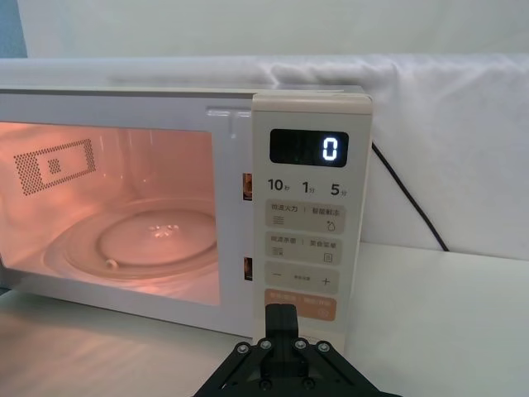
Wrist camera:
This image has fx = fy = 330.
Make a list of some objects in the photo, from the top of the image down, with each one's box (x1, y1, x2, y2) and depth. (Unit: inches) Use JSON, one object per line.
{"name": "white cloth", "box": [0, 55, 529, 260], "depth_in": 18.1}
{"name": "white microwave oven", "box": [0, 75, 372, 340], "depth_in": 21.6}

